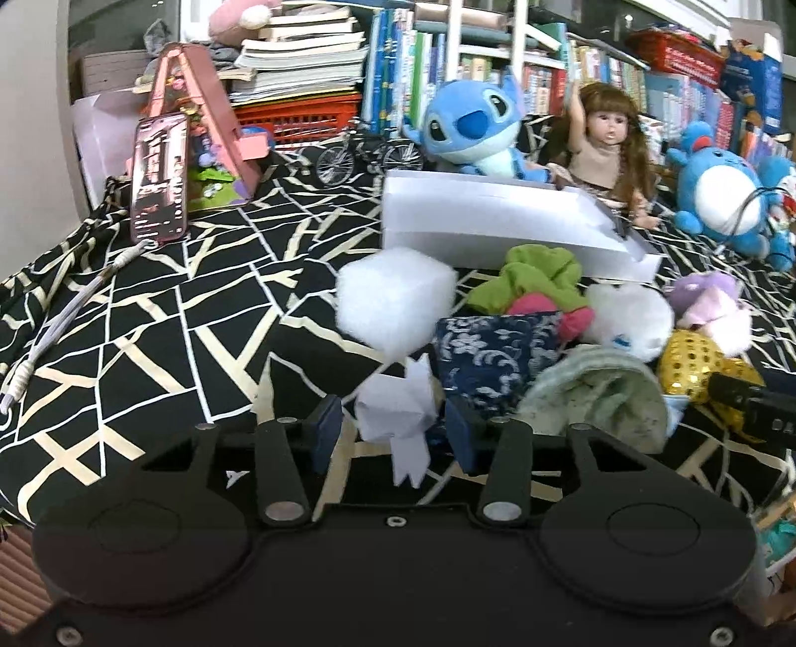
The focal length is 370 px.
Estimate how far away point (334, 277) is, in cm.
31.4
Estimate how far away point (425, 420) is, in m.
0.177
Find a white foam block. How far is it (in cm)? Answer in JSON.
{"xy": [393, 295], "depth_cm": 21.7}
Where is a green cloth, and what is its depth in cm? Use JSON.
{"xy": [535, 268], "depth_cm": 23.5}
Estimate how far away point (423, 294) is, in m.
0.228
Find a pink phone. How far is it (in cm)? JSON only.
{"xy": [158, 216], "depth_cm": 37.9}
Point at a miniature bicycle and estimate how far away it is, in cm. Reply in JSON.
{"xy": [385, 151], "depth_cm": 55.1}
